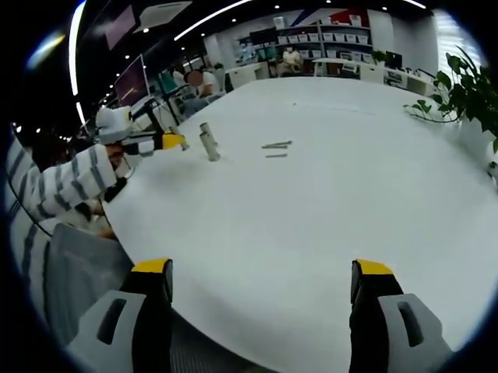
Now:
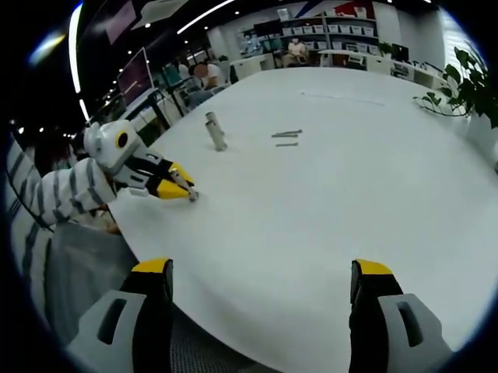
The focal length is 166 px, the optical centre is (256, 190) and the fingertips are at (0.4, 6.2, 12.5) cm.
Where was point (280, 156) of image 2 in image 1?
[271, 167]
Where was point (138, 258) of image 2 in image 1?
[134, 262]
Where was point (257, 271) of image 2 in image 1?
[251, 276]
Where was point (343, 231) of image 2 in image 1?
[335, 237]
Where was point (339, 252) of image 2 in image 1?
[333, 258]
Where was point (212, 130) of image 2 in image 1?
[205, 141]
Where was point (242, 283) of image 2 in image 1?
[237, 287]
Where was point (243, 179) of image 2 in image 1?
[235, 189]
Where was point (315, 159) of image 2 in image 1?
[304, 169]
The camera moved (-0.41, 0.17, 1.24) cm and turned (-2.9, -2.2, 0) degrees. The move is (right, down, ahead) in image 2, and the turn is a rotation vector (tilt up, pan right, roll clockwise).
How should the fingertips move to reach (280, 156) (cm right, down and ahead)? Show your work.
Match in image 1: (271, 167)
Lens distortion: small
Corrected for the turn = (271, 167) rotated by (2.9, 2.2, 0) degrees = (278, 158)
Shift in x = 278 − 280 = -2 px, too small to triangulate
Depth by eye ≈ 26.7 cm
Right of the camera = (x − centre x) × depth / focal length = (280 − 256) × 26.7 / 166 = 3.9 cm
Down from the camera = (y − centre y) × depth / focal length = (156 − 190) × 26.7 / 166 = -5.5 cm
From the fingertips = (right, down, depth) − fingertips = (3.9, -5.5, 26.7) − (0.4, 6.2, 12.5) = (3.5, -11.7, 14.2) cm
Between the fingers? no
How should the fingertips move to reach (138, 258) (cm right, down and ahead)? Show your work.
Match in image 1: (134, 262)
Lens distortion: too large to triangulate
Depth by eye ≈ 20.6 cm
Right of the camera ≈ -19.8 cm
Down from the camera ≈ 11.4 cm
From the fingertips = (right, down, depth) − fingertips = (-19.8, 11.4, 20.6) − (0.4, 6.2, 12.5) = (-20.2, 5.2, 8.1) cm
Between the fingers? no
